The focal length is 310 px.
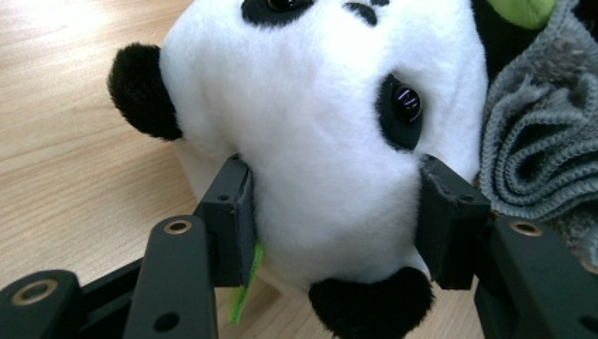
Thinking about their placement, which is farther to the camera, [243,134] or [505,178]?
[505,178]

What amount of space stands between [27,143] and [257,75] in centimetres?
12.3

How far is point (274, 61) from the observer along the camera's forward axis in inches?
3.04

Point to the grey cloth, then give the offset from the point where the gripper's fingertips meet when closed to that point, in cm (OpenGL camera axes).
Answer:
(536, 149), offset (7.5, 0.9, 0.3)

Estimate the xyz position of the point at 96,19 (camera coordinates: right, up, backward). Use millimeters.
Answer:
(-122, 90, -182)

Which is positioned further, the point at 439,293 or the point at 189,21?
the point at 439,293

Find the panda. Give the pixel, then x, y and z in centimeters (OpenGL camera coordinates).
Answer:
(318, 127), at (0.5, 1.1, -7.8)

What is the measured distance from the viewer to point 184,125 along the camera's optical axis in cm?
9.9

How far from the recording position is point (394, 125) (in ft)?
0.256

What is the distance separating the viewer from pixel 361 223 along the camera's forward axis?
0.079 m

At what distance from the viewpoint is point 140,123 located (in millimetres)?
98

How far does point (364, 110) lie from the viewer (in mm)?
75

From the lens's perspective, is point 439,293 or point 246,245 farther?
point 439,293

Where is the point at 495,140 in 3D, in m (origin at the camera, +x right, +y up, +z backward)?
(0.071, 0.011, -0.110)

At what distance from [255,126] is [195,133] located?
0.027 m

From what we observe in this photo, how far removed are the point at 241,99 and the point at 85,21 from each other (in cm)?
16.1

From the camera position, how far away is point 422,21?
0.084 m

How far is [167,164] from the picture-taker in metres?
0.149

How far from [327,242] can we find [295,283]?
22 millimetres

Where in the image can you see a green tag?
(243, 293)
